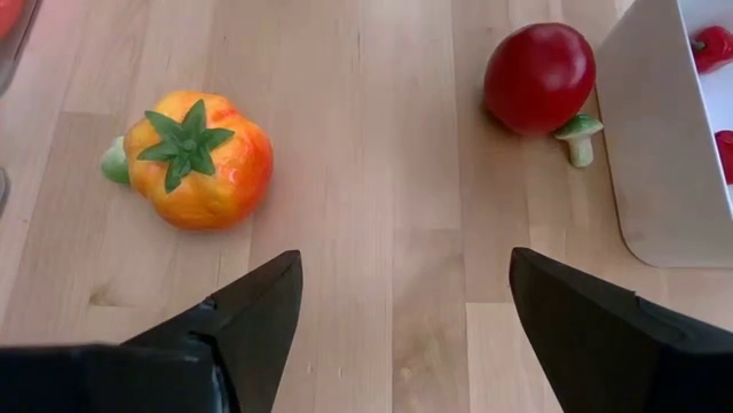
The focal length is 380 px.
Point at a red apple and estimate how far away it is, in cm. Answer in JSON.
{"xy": [538, 78], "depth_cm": 23.1}
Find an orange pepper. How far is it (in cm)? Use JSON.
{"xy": [202, 161], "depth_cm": 19.3}
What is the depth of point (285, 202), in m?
0.25
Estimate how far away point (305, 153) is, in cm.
26.4
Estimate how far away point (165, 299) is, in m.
0.23
